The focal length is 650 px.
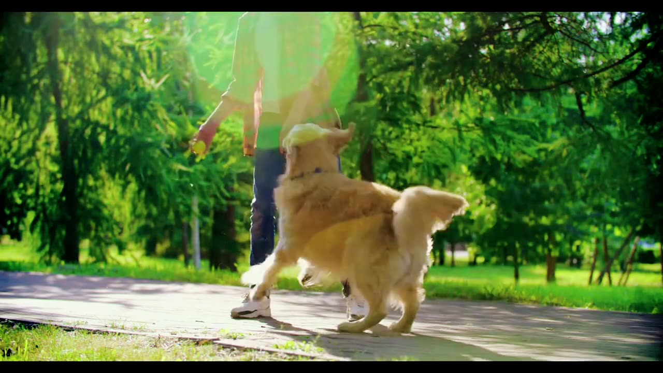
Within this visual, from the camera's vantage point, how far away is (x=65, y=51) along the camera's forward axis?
45.6ft

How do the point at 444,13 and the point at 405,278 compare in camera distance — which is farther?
the point at 444,13

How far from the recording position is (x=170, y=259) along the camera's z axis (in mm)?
32656

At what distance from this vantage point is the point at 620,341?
397 cm

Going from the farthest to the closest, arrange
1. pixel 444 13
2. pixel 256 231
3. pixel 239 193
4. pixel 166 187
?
pixel 239 193, pixel 166 187, pixel 444 13, pixel 256 231

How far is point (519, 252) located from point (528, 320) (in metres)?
16.3

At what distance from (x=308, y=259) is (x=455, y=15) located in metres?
5.98

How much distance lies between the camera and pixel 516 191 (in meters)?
17.5

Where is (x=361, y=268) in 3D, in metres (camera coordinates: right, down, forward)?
(0.17, 0.47, 3.73)

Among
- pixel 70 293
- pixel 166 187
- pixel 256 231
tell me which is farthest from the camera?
pixel 166 187

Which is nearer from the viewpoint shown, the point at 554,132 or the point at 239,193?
the point at 554,132

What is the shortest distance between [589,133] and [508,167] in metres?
3.77

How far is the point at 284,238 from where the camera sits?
13.1ft

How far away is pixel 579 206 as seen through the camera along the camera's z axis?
19875mm

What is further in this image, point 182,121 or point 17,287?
point 182,121

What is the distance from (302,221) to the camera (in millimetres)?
3910

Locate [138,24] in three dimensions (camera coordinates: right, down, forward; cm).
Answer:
(-444, -373, 1489)

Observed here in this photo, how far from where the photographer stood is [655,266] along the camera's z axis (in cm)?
4006

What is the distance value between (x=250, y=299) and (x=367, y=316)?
0.99 m

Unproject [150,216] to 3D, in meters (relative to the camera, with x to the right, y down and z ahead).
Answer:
(-4.18, 0.70, 14.93)

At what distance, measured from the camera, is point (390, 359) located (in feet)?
9.57

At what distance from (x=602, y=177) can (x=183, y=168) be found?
870 centimetres

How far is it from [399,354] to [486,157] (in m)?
9.10
